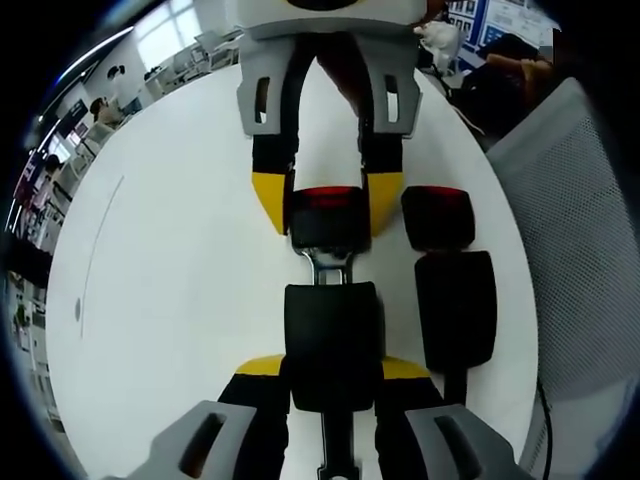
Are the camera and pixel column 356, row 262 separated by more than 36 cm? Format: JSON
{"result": false}

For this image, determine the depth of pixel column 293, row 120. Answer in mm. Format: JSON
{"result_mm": 114}

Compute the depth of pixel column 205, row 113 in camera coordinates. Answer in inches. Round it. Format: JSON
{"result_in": 9}

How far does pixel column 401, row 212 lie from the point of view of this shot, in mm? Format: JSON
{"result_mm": 161}

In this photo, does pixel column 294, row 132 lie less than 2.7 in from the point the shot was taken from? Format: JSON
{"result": false}

